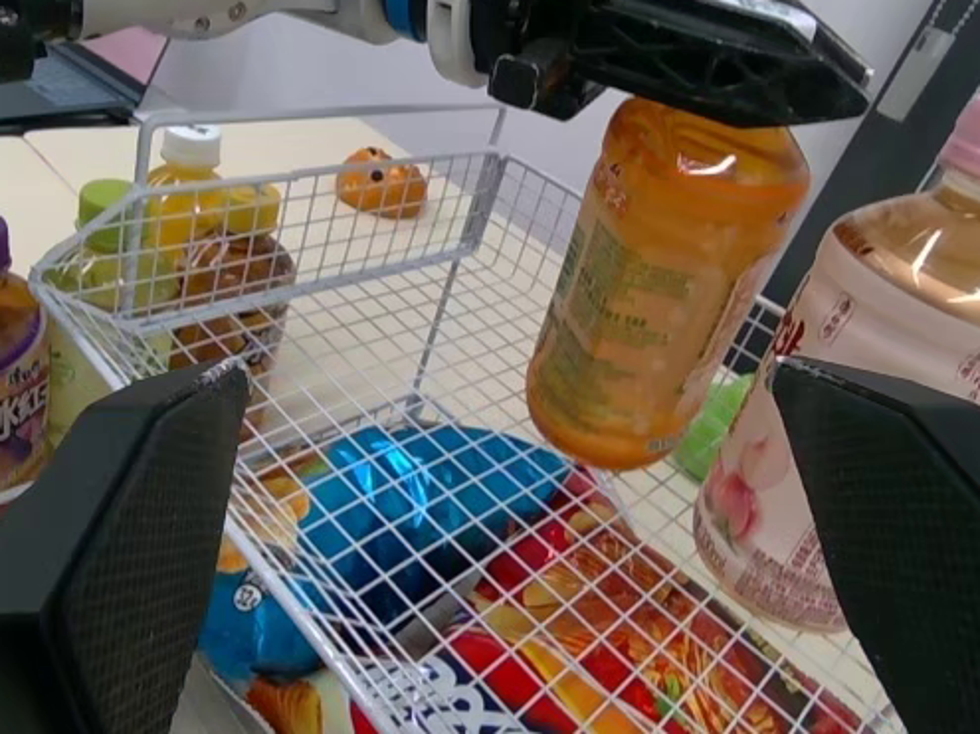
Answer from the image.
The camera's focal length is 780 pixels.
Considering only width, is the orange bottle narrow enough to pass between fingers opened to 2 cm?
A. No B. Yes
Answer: A
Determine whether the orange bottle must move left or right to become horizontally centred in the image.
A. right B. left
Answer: B
